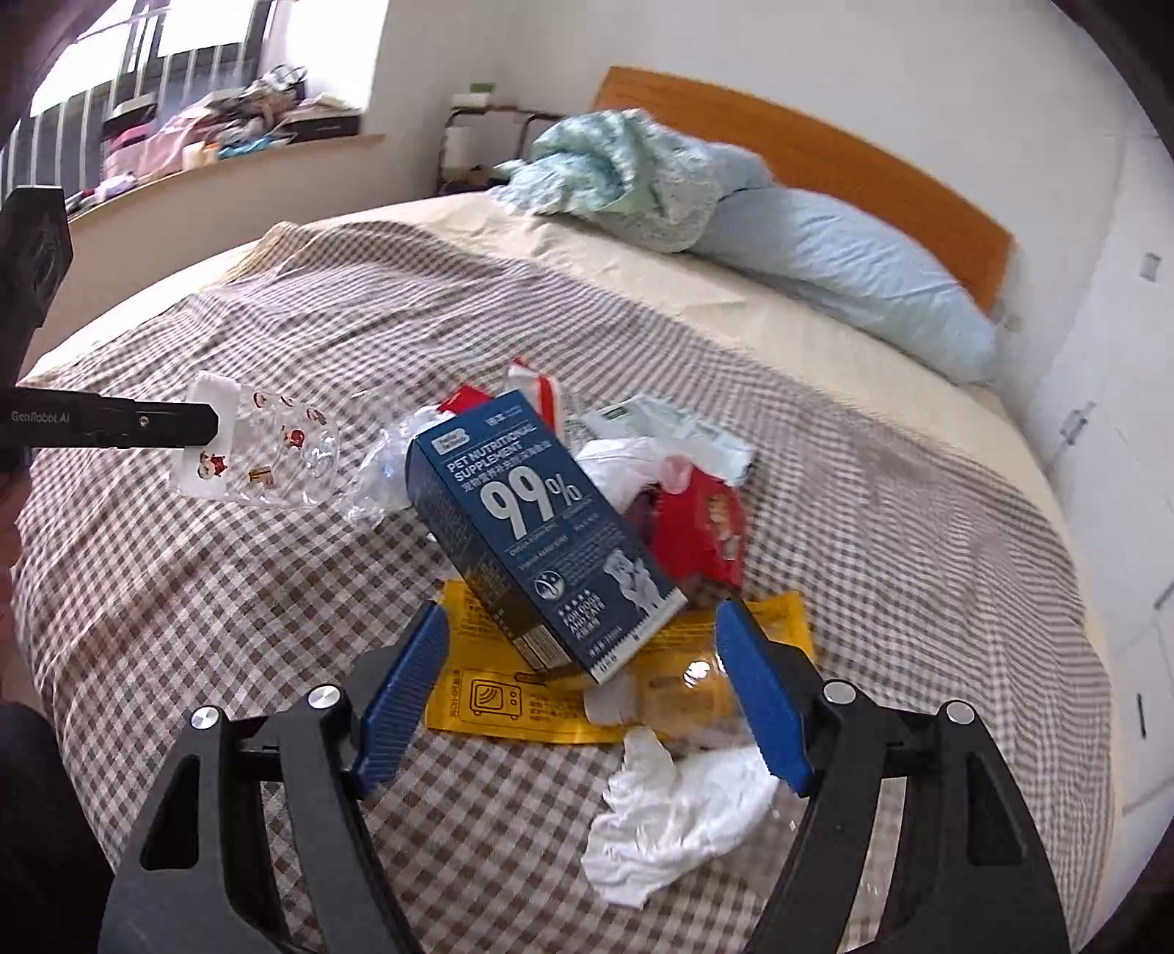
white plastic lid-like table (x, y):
Can't see any white plastic lid-like table.
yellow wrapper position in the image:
500,690
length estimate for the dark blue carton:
131 millimetres.
